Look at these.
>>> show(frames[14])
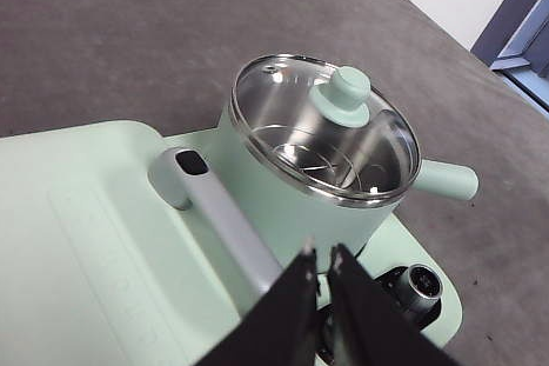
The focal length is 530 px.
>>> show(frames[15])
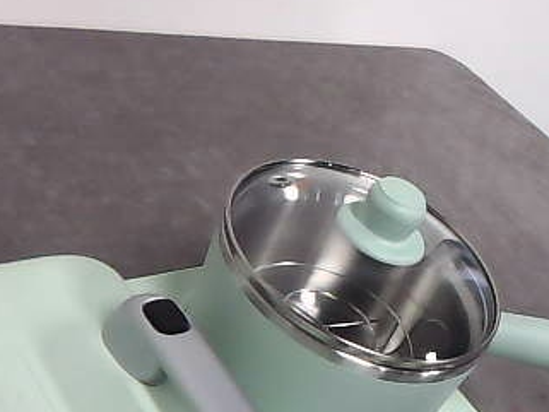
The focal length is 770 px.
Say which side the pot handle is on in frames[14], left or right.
right
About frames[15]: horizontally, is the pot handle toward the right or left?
right
